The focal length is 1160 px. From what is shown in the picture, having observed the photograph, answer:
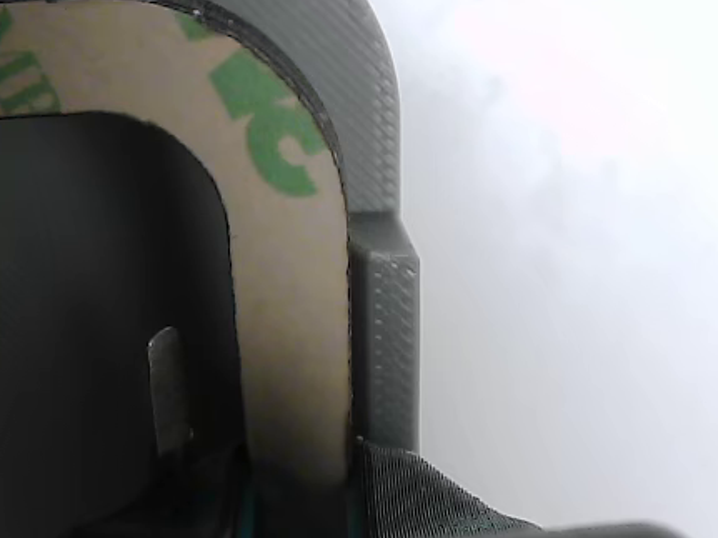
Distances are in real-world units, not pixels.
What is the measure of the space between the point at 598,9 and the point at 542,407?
3.04 inches

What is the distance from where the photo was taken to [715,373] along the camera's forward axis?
22.2 centimetres

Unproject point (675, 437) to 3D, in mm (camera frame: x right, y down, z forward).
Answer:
(64, 34, 225)

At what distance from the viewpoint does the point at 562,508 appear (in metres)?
0.227

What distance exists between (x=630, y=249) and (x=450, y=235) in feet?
0.115

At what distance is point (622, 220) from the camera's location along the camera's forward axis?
212 mm

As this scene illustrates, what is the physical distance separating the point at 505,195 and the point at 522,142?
10mm

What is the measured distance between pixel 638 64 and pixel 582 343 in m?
0.055

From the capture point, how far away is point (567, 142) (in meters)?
0.207

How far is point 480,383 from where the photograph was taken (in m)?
0.219

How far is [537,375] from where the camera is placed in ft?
0.719

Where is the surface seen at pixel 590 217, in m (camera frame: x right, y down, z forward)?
(0.043, -0.010, 0.211)

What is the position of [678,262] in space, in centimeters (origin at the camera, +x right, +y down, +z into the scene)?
(6.2, -0.1, 21.5)

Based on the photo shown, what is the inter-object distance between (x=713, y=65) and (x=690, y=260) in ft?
0.125

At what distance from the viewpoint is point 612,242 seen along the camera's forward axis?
0.699 ft

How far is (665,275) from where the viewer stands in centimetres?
21.6

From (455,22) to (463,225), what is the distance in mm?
37

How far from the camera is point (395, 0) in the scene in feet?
0.652
